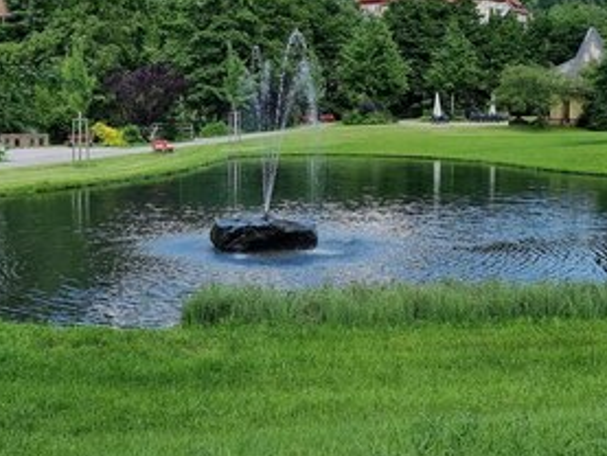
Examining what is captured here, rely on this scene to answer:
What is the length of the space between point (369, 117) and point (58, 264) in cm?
5333

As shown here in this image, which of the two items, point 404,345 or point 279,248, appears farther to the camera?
point 279,248

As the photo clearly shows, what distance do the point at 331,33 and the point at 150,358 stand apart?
65.3 metres

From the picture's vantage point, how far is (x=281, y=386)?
8687mm

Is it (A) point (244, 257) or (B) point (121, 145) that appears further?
(B) point (121, 145)

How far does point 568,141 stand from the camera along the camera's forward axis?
148ft

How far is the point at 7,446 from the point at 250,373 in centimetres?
314

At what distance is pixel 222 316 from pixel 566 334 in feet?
14.9

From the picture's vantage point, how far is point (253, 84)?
58.3 metres

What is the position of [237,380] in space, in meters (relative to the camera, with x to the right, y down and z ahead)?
(-0.64, 1.48, 8.98)

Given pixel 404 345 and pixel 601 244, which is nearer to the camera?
pixel 404 345

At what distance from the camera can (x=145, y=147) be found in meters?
48.6

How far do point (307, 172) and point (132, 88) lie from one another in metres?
22.1

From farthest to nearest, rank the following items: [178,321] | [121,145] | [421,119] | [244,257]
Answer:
[421,119]
[121,145]
[244,257]
[178,321]

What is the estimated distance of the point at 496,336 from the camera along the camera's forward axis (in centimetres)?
1048

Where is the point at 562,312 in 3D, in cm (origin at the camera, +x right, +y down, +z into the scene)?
(348, 112, 1197)

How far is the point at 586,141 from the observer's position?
4466 centimetres

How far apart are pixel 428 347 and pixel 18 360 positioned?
4441mm

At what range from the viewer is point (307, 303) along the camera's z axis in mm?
12219

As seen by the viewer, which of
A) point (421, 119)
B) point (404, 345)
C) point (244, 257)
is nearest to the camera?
point (404, 345)

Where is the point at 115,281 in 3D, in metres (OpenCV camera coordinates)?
(-3.24, 0.90, 15.63)

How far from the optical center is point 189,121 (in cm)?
5824

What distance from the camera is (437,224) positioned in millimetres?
21780
